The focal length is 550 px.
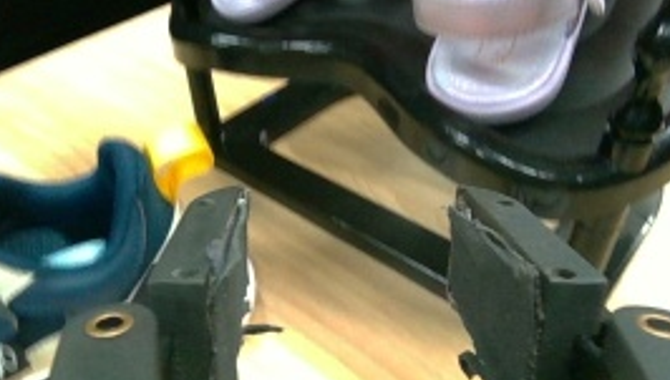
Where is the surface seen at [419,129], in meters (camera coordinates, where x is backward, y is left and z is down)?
(-0.223, -0.034, -0.024)

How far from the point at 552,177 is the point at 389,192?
0.158 m

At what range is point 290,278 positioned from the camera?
29.7 centimetres

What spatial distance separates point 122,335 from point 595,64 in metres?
0.214

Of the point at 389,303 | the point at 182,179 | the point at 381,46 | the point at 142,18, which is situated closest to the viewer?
the point at 182,179

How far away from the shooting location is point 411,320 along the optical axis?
0.898ft

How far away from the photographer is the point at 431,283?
284mm

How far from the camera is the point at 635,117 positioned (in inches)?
7.07

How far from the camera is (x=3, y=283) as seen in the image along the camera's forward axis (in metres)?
0.191

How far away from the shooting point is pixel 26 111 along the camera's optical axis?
0.443 metres

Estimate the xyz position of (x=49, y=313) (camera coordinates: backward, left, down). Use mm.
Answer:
(-200, 108, 47)

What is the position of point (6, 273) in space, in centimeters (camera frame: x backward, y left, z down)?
(-19.1, 12.0, 3.0)

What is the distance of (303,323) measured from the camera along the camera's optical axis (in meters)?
0.275

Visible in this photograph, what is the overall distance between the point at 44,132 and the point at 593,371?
443 millimetres

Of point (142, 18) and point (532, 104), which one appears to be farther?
point (142, 18)

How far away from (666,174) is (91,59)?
0.487 m

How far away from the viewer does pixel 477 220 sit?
0.315 feet

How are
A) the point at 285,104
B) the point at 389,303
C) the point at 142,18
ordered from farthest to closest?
the point at 142,18 > the point at 285,104 > the point at 389,303

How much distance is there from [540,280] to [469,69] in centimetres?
16.1

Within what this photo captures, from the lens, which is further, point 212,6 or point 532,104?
point 212,6

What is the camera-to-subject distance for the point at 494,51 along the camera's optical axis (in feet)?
0.714

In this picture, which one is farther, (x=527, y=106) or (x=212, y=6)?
(x=212, y=6)

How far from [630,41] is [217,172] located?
0.824 ft
